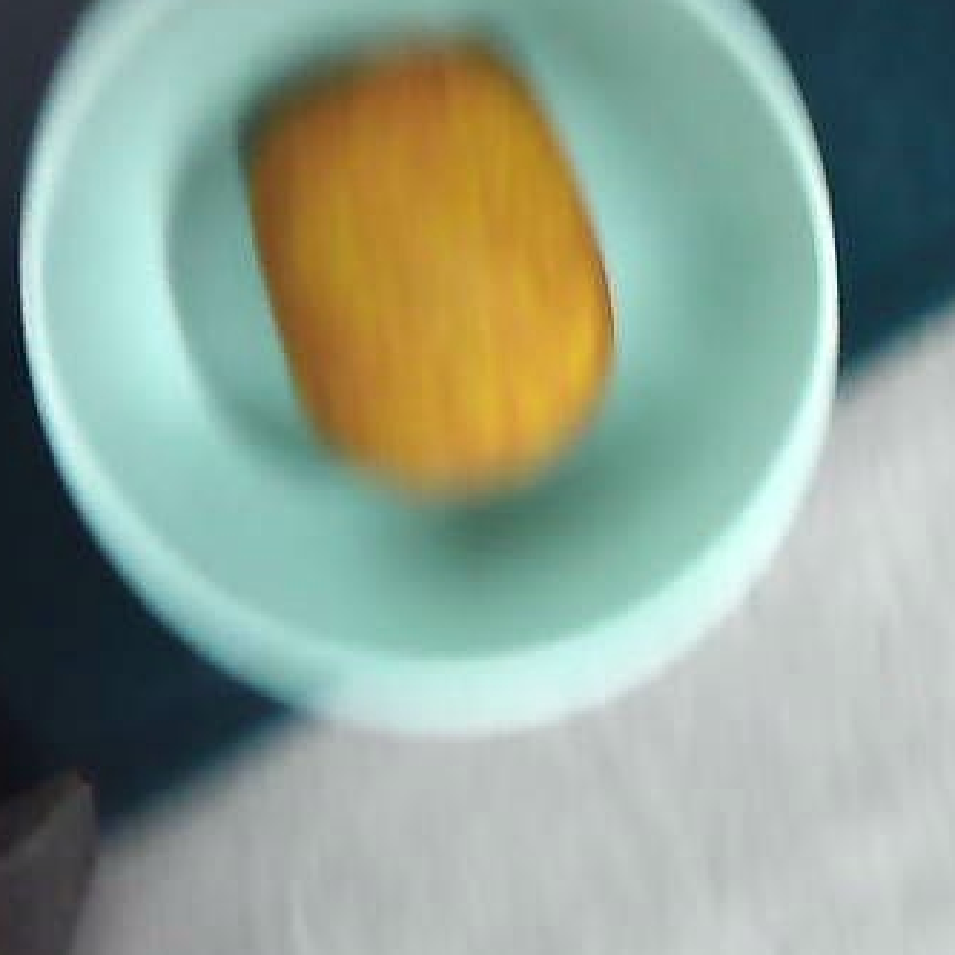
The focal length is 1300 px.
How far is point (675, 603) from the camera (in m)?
0.21
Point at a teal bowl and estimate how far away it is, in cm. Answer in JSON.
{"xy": [747, 179], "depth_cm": 21.7}
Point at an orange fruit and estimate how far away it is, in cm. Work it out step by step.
Pixel: (431, 265)
Opposite edges: (365, 55), (501, 484)
Span in the image = sqrt((501 - 365)**2 + (484 - 55)**2) = 450 px
Physical span ~ 7.4 cm
Distance = focal length * physical span / span in the image = 1300 * 7.4 / 450 = 21.4 cm
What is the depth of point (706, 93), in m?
0.21
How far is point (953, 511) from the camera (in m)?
0.27
